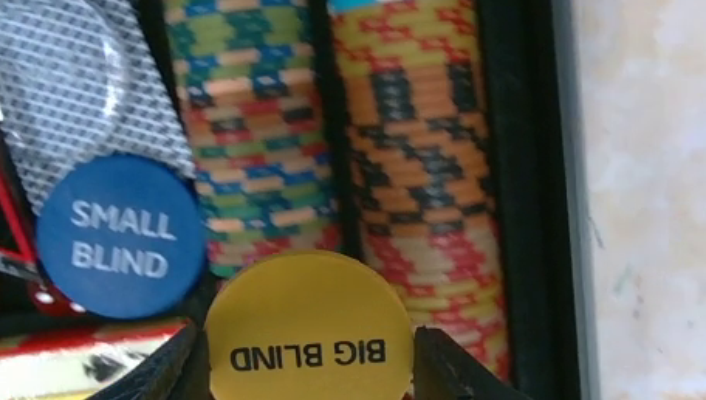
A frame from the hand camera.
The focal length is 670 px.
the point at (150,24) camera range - 19.0 centimeters
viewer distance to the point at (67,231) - 19.1 centimeters
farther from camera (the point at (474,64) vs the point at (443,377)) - The point at (474,64)
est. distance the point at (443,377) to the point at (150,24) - 13.2 centimeters
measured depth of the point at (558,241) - 18.0 centimeters
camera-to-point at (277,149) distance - 17.8 centimeters
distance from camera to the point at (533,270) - 18.8 centimeters
